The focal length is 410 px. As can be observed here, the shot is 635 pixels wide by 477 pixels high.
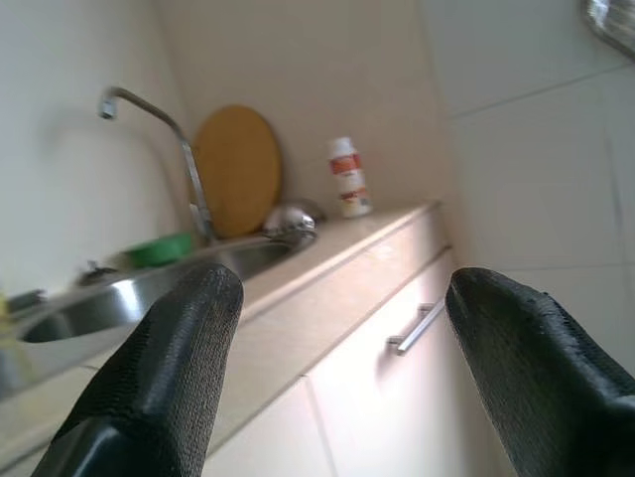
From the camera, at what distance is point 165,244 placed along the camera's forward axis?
2.598 ft

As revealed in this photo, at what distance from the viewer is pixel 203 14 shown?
86.2 centimetres

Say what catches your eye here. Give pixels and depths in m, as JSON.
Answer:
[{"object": "tap", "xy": [149, 108], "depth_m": 0.796}]

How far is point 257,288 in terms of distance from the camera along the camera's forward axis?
404mm

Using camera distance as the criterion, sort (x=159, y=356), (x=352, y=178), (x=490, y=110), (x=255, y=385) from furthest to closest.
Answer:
(x=352, y=178), (x=490, y=110), (x=255, y=385), (x=159, y=356)

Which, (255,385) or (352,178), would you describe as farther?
(352,178)

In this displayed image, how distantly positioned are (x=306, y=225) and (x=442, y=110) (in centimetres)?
30.2

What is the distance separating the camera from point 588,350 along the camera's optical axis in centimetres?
6.1

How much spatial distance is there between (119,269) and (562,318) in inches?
35.57

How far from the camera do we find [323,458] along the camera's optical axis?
1.321 ft

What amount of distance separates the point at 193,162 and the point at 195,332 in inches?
34.34

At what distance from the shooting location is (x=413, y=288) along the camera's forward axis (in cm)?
55.8

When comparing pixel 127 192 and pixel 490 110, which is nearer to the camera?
pixel 490 110

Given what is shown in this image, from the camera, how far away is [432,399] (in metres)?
0.58

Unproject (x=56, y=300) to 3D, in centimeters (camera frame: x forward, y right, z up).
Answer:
(70.0, -46.2, -11.0)

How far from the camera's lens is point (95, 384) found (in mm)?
60

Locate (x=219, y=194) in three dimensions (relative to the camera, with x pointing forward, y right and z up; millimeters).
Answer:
(922, -231, 98)

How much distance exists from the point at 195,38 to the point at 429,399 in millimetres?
863
